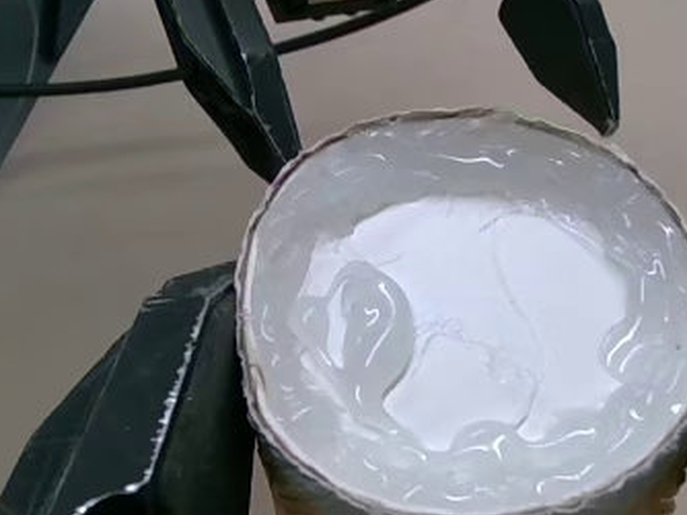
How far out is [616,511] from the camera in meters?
0.075

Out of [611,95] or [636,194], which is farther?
[611,95]

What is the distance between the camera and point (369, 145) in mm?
106

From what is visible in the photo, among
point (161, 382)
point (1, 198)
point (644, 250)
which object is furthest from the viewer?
point (1, 198)

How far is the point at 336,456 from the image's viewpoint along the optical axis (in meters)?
0.077

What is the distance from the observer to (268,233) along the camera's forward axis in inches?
3.79

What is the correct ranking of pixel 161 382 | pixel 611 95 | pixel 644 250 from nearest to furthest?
pixel 161 382 → pixel 644 250 → pixel 611 95

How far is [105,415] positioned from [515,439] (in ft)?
0.126

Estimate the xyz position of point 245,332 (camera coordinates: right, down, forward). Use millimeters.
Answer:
(-10, 8, 85)

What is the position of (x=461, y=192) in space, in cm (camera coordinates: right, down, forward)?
(1.5, -0.8, 10.1)

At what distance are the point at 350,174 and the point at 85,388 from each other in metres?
0.046

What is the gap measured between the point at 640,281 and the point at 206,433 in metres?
0.050

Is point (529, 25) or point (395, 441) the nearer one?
point (395, 441)

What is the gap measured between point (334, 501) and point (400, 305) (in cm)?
2.4

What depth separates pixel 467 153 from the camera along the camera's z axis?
4.10 inches

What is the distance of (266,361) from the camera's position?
83 mm

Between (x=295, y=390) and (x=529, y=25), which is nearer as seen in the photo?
(x=295, y=390)

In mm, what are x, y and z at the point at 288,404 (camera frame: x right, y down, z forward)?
(-5, 14, 81)

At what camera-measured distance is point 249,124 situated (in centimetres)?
15.9

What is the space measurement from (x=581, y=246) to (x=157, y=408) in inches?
2.07

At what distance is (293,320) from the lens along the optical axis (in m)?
0.088

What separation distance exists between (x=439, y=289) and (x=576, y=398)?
20 mm

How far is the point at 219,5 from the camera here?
166mm
